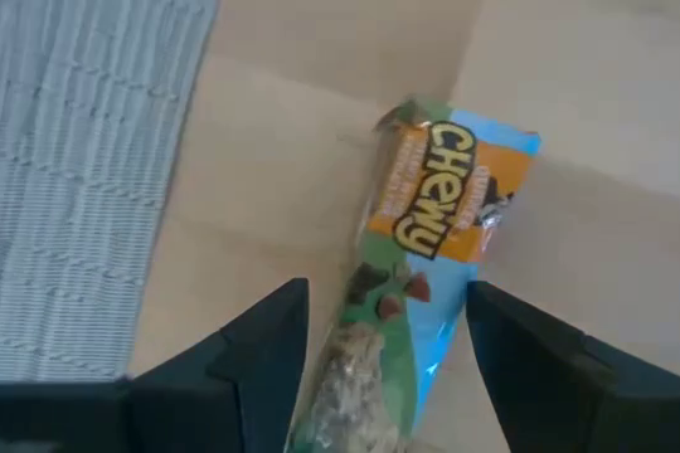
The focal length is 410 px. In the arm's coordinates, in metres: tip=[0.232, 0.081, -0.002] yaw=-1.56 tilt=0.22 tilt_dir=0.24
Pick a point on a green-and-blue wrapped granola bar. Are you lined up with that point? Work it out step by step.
Green-and-blue wrapped granola bar: at (426, 272)
Going straight down, the gripper lands at: (396, 297)
Gap right in the picture ≈ 0.007 m
Gap up in the picture ≈ 0.008 m
Picture right, in the arm's axes = (cos(yaw), sin(yaw)) = (cos(-1.56), sin(-1.56)) = (0.011, -1.000)
Picture up, in the arm's axes = (-sin(yaw), cos(yaw)) = (1.000, 0.011)
Move = gap right × picture right + gap up × picture up = 0.007 × (0.011, -1.000) + 0.008 × (1.000, 0.011) = (0.008, -0.007) m
New position = tip + move = (0.232, 0.081) + (0.008, -0.007) = (0.240, 0.074) m
Length of the move = √(0.008² + (-0.007)²) = 0.011 m
Lined up (within 0.02 m)? 0.011 < 0.02, so yes
